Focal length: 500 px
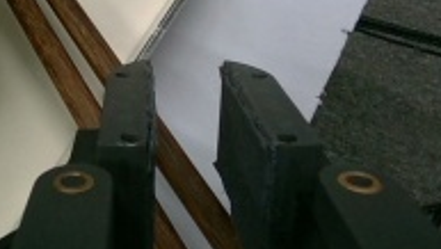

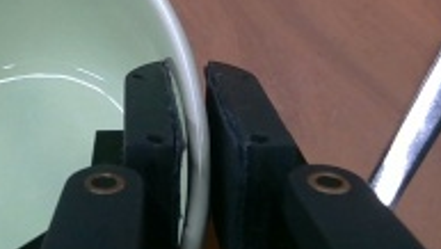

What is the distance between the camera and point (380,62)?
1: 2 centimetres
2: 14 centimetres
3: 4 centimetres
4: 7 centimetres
2
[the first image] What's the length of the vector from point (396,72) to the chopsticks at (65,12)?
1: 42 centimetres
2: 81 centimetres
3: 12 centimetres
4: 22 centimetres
2
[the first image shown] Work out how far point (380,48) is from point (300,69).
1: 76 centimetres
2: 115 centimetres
1
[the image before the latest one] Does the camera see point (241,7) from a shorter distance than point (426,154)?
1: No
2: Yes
2
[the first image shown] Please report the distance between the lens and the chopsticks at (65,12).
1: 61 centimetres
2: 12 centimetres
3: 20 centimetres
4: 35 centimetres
2
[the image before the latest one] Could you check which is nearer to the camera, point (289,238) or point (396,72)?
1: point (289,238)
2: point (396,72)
1
